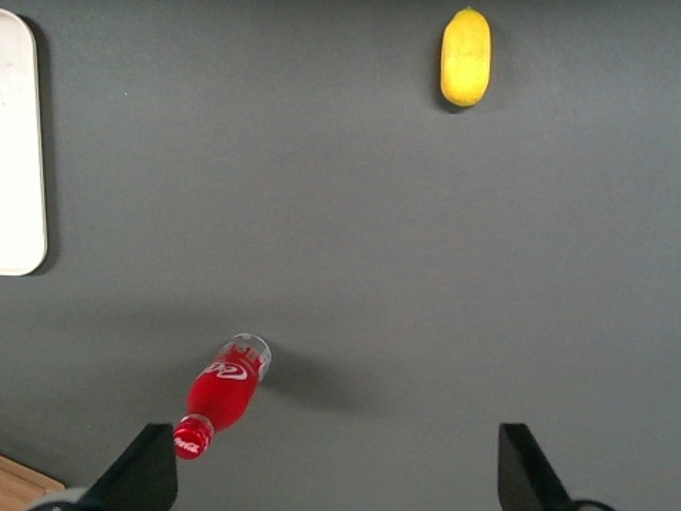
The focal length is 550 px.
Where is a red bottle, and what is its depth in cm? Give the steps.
Location: (220, 394)
Endpoints: (197, 379), (240, 415)
Size in pixels = sqrt((240 - 197)**2 + (415 - 379)**2) = 56 px
Actual size ~ 5.0 cm
Distance = focal length * actual size / size in pixels = 550 * 5.0 / 56 = 49.1 cm
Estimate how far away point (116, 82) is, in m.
0.56
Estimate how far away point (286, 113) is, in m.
0.56
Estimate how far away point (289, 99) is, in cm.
55.8
